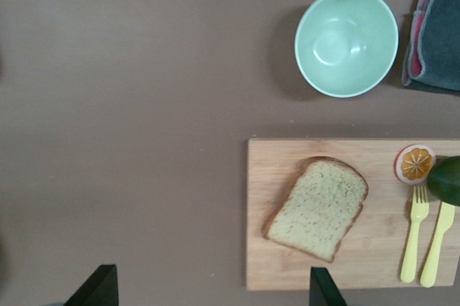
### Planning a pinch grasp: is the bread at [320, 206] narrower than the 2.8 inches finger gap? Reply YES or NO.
NO.

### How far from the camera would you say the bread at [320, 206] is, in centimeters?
It's 45.5 centimeters away.

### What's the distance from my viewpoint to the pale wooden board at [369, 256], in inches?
The camera is 19.6 inches from the pale wooden board at [369, 256].

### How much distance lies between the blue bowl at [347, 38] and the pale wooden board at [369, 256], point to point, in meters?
Estimated: 0.318 meters.

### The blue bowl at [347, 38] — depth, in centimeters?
Around 40.9 centimeters.

